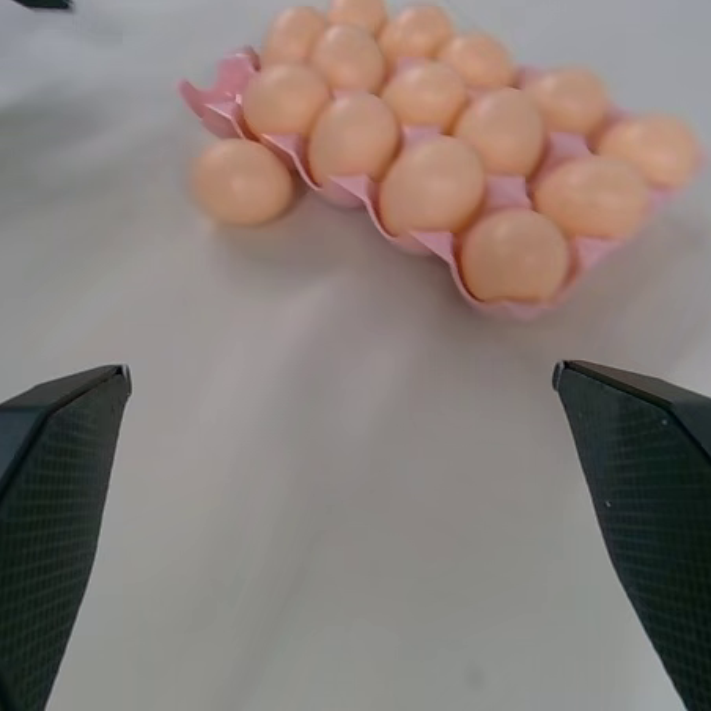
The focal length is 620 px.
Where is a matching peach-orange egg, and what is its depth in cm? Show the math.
Location: (515, 255)
Endpoints: (460, 256), (570, 256)
Apparent size = 570 - 460 = 110 px
Physical size: about 4.0 cm
Distance = focal length * physical size / apparent size = 620 * 4.0 / 110 = 22.5 cm
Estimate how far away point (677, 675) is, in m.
0.071
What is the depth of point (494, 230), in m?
0.223
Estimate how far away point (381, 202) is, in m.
0.250
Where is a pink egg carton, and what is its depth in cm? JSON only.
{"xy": [217, 104], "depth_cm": 28.3}
